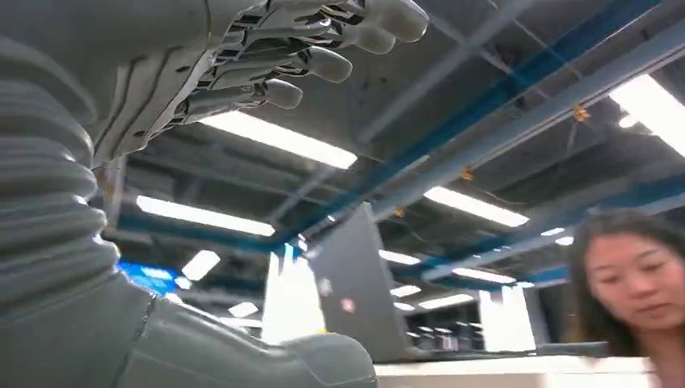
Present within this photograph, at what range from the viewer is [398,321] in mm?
561

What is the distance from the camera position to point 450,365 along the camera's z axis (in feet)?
1.616
